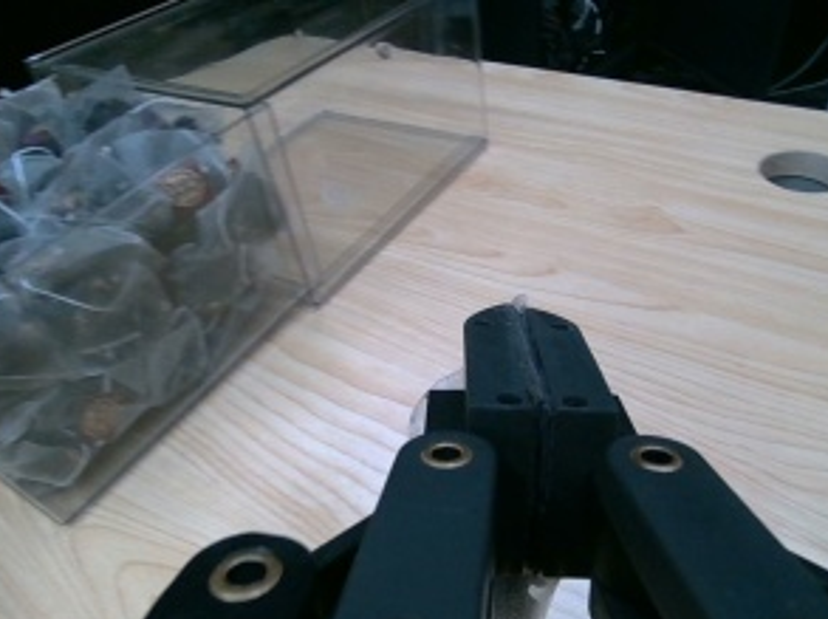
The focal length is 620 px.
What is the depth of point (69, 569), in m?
0.225
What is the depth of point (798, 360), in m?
0.263
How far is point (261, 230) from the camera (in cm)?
27.5
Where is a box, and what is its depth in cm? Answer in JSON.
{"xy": [278, 120], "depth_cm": 25.8}
